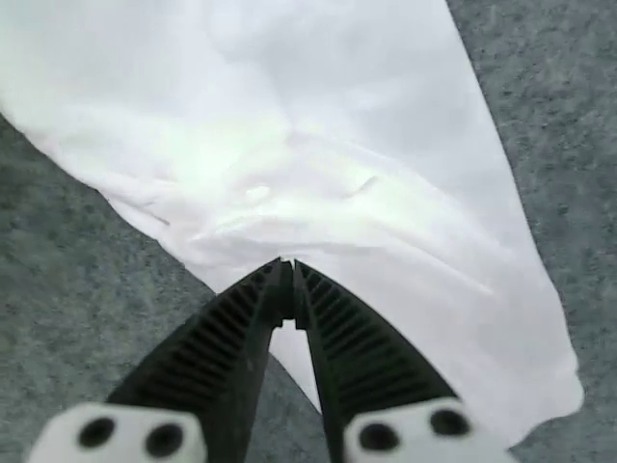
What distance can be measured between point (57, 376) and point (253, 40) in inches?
7.06

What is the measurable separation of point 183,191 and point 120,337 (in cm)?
8.1

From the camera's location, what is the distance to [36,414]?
221mm

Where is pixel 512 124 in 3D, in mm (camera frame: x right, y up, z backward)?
(78, 37, -163)

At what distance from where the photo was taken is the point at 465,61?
0.512 feet

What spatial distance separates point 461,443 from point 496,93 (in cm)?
12.8

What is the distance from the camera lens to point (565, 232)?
0.183 meters

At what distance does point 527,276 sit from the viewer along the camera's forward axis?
18.8cm

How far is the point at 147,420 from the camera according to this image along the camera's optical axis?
0.075m

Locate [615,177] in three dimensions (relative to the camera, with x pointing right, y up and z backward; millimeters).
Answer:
(123, 19, -173)

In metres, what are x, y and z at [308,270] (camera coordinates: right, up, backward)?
(0.002, -0.014, -0.131)

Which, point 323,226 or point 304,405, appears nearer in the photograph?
point 323,226

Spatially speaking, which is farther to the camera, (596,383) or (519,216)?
(596,383)

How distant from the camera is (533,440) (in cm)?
23.4

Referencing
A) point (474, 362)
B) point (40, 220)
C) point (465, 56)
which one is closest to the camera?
point (465, 56)

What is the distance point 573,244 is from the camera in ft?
0.608

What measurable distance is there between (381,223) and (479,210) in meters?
0.041

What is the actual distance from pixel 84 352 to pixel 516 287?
0.197 metres

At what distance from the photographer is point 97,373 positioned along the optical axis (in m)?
0.210

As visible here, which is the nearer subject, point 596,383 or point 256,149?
point 256,149

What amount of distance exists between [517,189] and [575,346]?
0.091m

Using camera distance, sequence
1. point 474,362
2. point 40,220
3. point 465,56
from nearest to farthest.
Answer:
1. point 465,56
2. point 40,220
3. point 474,362

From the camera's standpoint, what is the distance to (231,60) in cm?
15.4
